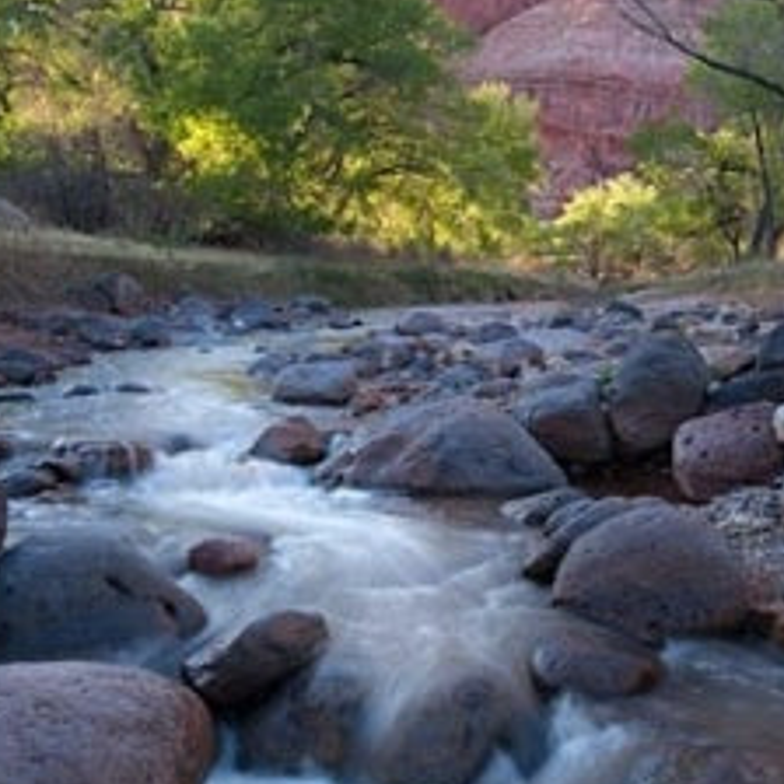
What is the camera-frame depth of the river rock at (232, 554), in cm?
494.7
